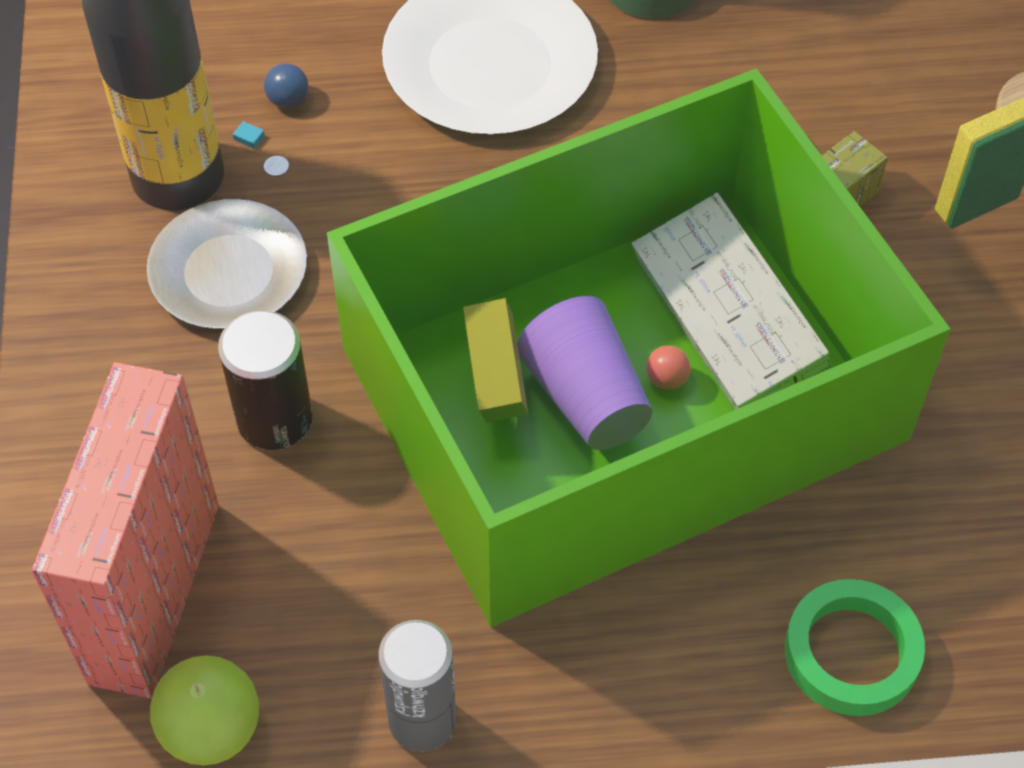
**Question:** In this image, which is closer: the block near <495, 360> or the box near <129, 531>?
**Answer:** The box

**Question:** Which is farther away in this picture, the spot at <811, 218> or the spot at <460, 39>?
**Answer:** The spot at <460, 39>

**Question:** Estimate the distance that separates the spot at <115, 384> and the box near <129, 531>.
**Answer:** 12 cm

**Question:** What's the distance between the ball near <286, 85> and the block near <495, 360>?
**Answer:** 39 cm

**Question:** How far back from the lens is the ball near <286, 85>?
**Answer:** 174 cm

